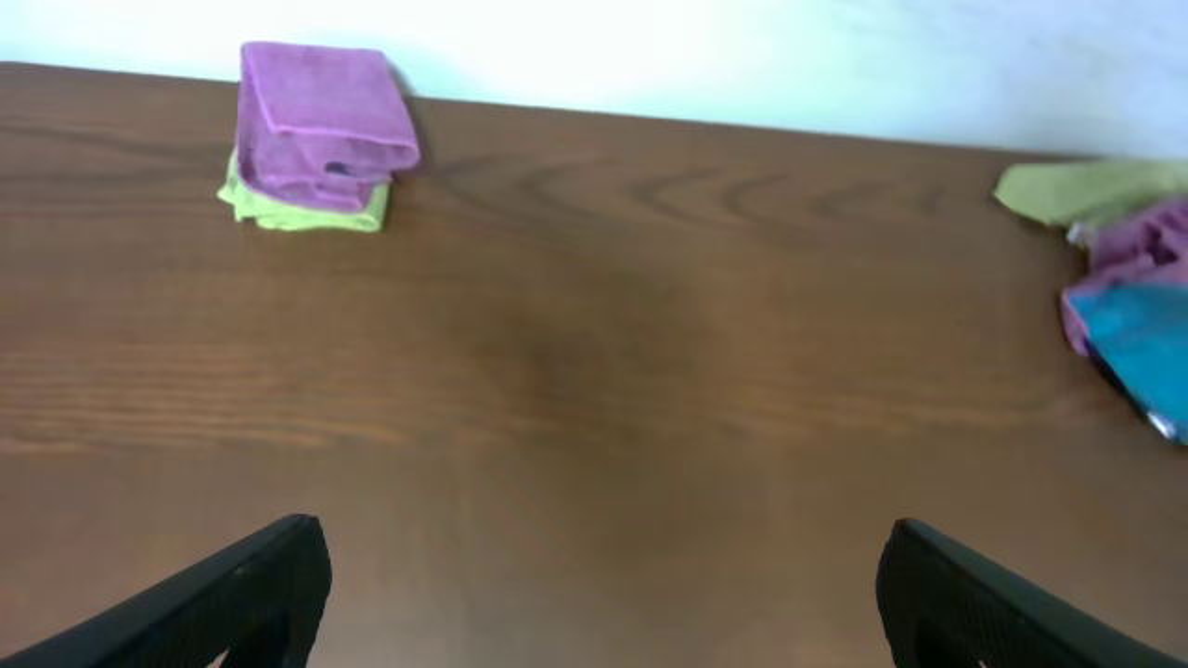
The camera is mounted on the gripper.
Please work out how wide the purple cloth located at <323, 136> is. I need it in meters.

Roughly 0.145 meters

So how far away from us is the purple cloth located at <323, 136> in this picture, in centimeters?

Roughly 46.5 centimeters

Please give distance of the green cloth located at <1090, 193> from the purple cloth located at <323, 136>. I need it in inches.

Roughly 32.0 inches

